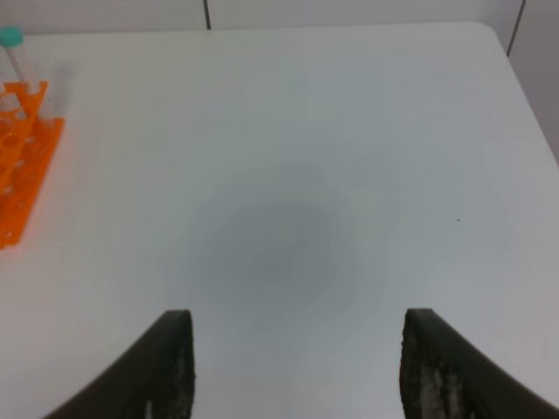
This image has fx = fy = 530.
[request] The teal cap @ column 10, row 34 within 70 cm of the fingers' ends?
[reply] Yes
